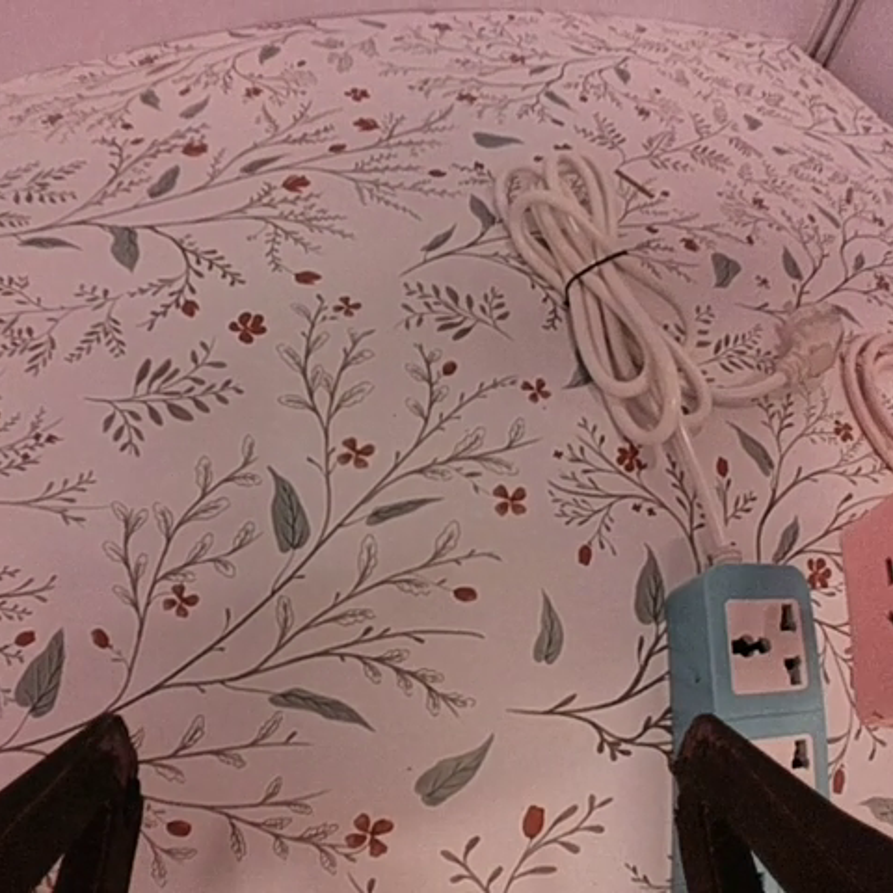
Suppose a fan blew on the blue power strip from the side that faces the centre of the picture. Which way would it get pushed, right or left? right
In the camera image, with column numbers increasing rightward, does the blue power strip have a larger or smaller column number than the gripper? larger
